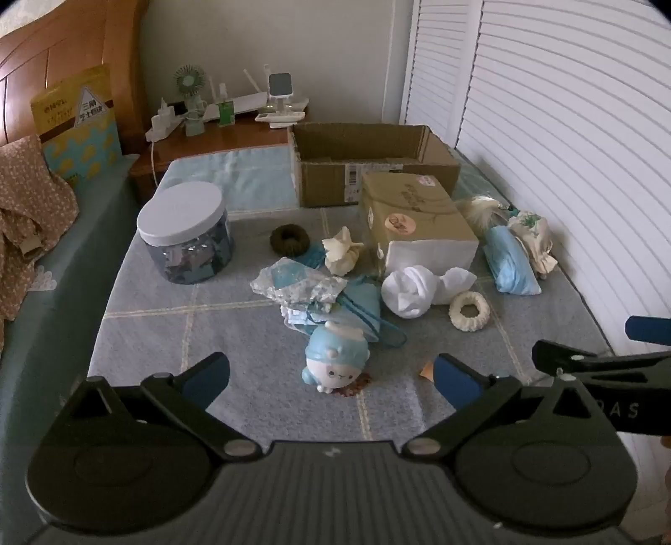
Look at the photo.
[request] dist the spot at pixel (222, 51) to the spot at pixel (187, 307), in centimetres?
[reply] The distance is about 92.7cm.
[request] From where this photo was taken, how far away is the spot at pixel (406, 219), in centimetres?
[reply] Roughly 29.1cm from the viewpoint.
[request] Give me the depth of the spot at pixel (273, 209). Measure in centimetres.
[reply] Roughly 40.2cm.
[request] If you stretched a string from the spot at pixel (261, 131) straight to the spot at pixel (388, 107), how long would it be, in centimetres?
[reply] That's roughly 51.5cm.
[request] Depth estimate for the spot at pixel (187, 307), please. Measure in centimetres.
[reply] Close to 29.0cm.
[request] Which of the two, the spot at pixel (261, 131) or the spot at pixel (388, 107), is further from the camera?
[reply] the spot at pixel (388, 107)
